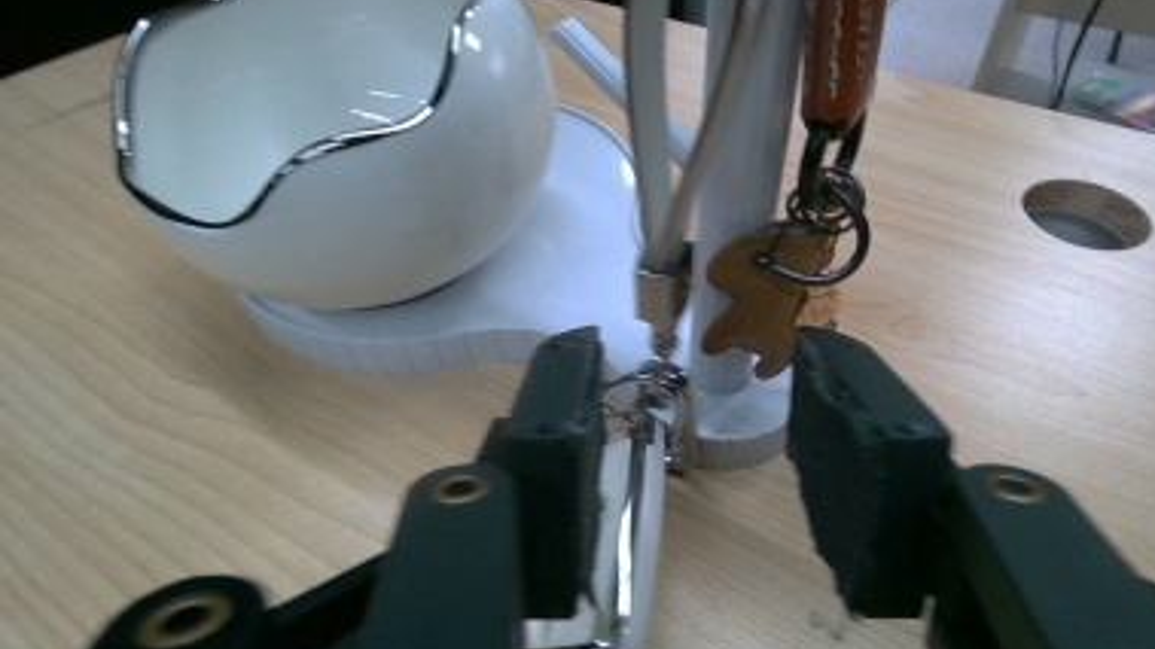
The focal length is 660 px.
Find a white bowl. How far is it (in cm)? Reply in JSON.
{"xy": [339, 108], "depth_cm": 25.7}
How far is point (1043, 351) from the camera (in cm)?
22.7
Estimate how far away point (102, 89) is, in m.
0.373
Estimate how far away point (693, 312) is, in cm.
17.9
